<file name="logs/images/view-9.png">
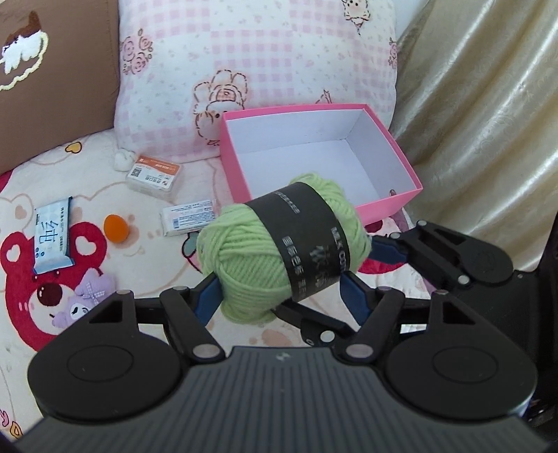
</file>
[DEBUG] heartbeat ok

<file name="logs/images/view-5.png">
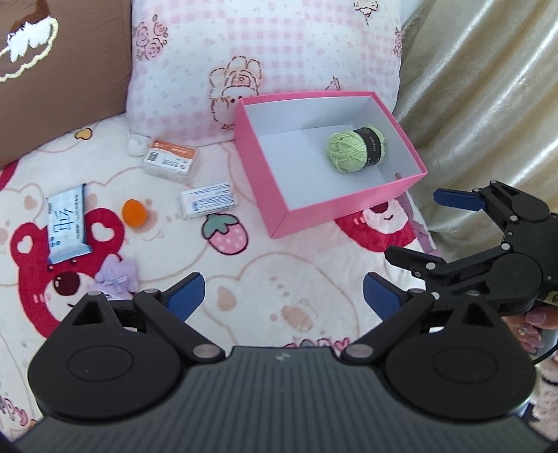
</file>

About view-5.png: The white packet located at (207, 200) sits 39.0 cm from the camera.
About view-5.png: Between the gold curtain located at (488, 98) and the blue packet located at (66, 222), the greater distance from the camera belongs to the gold curtain.
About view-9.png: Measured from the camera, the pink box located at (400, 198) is 39.1 cm away.
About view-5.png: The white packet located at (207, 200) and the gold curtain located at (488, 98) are 71.8 cm apart.
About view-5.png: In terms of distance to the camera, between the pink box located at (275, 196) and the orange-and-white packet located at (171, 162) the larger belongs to the orange-and-white packet.
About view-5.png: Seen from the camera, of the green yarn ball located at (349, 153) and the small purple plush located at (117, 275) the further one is the green yarn ball.
